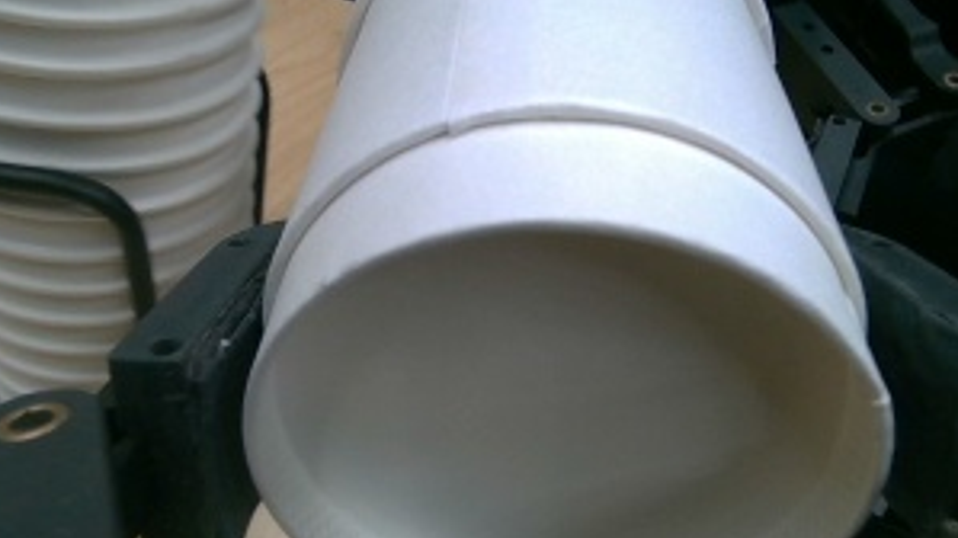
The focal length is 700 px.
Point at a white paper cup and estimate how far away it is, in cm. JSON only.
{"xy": [565, 405], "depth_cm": 7.3}
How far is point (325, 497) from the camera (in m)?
0.079
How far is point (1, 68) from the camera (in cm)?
14.4
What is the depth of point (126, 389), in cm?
6.7
